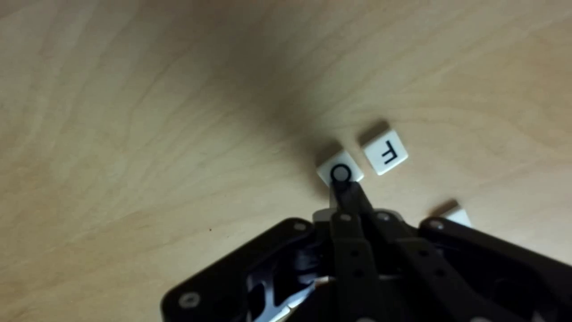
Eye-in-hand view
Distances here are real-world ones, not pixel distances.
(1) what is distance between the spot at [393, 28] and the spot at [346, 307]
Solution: 0.128 m
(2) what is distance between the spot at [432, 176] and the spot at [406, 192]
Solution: 0.016 m
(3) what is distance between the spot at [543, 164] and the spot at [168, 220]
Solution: 0.211 m
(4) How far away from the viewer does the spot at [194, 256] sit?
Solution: 0.176 m
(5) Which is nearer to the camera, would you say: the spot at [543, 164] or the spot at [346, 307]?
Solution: The spot at [346, 307]
